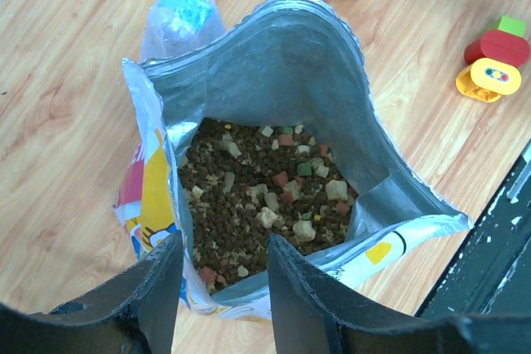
The bag seen at (297,83), relative to the gripper: left side or right side?
=> right
How far is the bag seen at (297,83) from where the picture was taken (cm)? Round it. Number only.
=> 29
